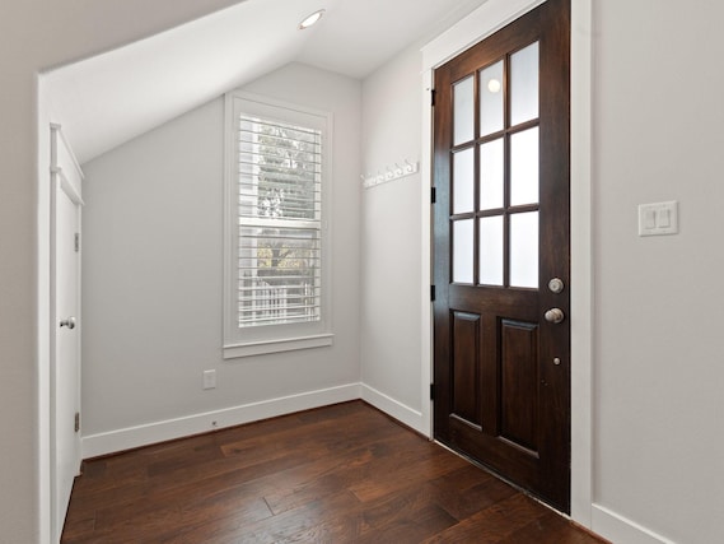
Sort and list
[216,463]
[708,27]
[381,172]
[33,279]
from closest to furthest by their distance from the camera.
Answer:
[33,279], [708,27], [216,463], [381,172]

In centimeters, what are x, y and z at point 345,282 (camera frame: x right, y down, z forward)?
(-13, 8, 316)

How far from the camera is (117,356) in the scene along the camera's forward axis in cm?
230

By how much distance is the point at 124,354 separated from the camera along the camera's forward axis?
2.32 meters

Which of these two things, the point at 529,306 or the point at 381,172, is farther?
the point at 381,172

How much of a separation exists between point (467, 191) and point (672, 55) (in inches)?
41.3

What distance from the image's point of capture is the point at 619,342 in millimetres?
1571

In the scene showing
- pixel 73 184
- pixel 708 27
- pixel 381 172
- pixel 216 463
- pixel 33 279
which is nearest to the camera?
pixel 33 279

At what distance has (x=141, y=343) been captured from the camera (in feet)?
7.78

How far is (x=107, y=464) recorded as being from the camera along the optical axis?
2.17 meters

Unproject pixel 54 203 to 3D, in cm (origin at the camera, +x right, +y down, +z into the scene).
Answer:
(-102, -23, 128)

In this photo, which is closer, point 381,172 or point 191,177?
point 191,177

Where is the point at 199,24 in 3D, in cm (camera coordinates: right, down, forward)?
(-58, -88, 140)

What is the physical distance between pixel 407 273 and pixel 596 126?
142cm

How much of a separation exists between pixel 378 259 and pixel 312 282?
539mm

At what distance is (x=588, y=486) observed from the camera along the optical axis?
1.65 meters

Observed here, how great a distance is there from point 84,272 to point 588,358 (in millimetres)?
2590

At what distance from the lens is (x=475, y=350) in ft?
7.29

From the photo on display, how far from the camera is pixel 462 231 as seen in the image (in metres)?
2.33

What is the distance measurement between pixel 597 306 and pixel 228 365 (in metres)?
2.20

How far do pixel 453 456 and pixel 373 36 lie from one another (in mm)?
2705

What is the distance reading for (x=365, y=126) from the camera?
3.16m

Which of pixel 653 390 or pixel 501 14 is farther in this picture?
pixel 501 14
